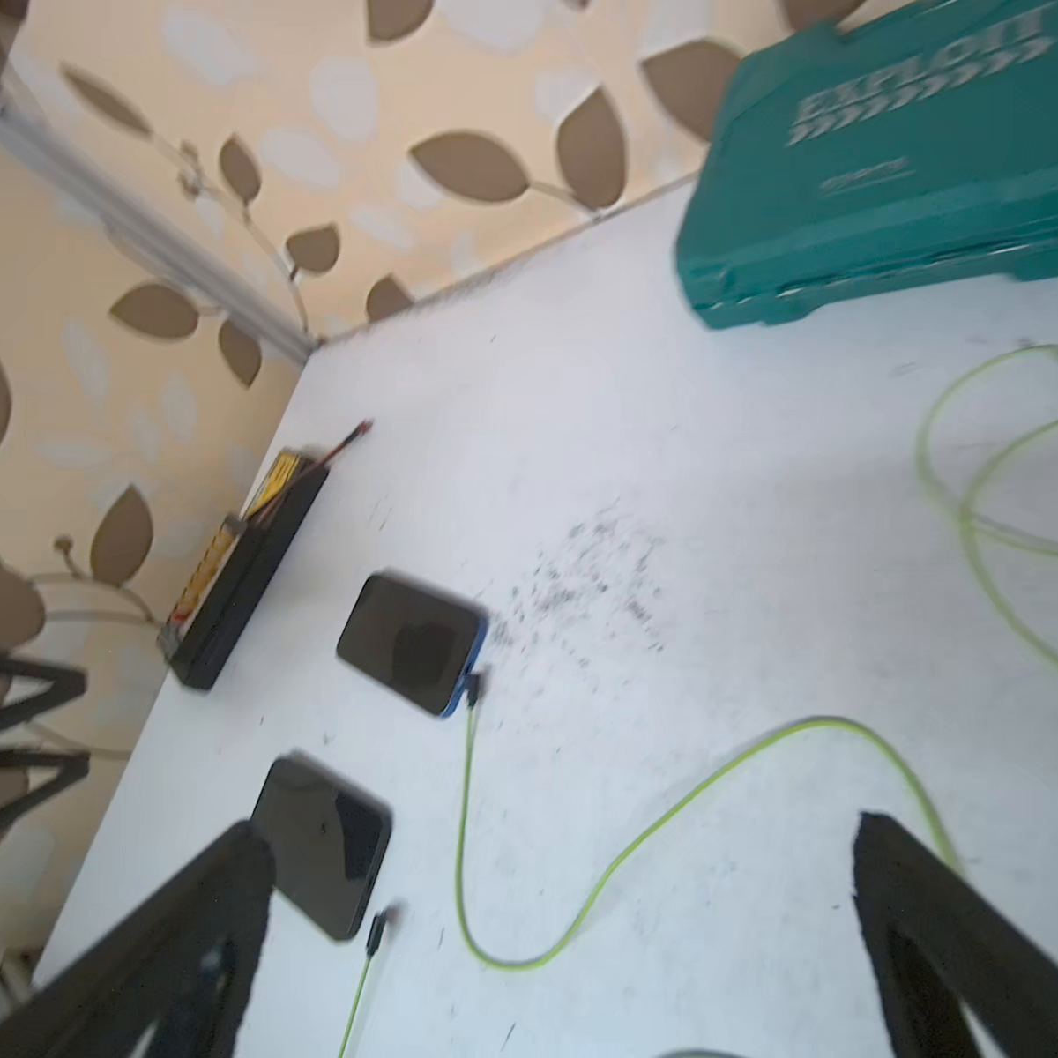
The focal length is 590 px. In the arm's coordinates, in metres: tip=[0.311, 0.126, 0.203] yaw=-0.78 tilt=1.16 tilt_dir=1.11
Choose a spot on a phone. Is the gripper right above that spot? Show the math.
Phone: pixel (414, 633)
Where the gripper would land: (846, 913)
Gap right in the picture: about -0.259 m
Gap up in the picture: about 0.168 m
Picture right, in the arm's axes = (cos(yaw), sin(yaw)) = (cos(-0.78), sin(-0.78)) = (0.711, -0.703)
Picture up, in the arm's axes = (-sin(yaw), cos(yaw)) = (0.703, 0.711)
Move = gap right * picture right + gap up * picture up = -0.259 * (0.711, -0.703) + 0.168 * (0.703, 0.711) = (-0.066, 0.302) m
Target = tip + move = (0.311, 0.126) + (-0.066, 0.302) = (0.245, 0.428) m
Distance to move = sqrt((-0.066)^2 + 0.302^2) = 0.309 m
Lined up (within 0.02 m)? 0.309 >= 0.02, so no
